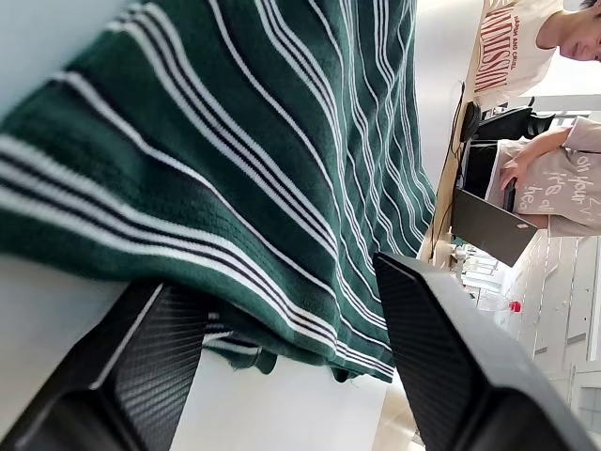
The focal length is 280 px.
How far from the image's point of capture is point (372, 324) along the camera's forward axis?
22.9cm

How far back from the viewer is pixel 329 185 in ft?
0.379

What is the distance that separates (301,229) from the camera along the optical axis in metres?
0.111

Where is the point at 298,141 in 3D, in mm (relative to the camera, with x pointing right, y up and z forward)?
(0, 36, 101)

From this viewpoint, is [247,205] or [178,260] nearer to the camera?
[178,260]

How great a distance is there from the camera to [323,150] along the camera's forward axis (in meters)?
0.108

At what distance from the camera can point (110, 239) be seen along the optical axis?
65 mm

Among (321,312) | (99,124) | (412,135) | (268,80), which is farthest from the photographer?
(412,135)

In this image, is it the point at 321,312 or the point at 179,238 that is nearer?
the point at 179,238

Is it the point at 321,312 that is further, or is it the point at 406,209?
the point at 406,209

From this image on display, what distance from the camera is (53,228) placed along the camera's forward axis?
0.061m

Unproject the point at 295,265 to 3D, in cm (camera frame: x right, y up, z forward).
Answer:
(-0.1, -0.9, 11.3)

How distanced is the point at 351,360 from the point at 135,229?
18.7cm

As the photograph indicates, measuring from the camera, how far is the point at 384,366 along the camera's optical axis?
0.847 feet

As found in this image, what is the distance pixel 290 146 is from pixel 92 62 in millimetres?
57

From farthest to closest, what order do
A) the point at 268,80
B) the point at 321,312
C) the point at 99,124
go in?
the point at 321,312 > the point at 268,80 > the point at 99,124

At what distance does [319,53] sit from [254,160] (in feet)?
0.140

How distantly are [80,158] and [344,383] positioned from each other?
0.226 meters

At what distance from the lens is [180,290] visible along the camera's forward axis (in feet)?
0.240

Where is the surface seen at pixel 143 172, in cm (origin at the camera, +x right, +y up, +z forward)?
(-3.6, 1.6, 6.6)

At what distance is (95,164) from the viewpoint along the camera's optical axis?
2.47 inches
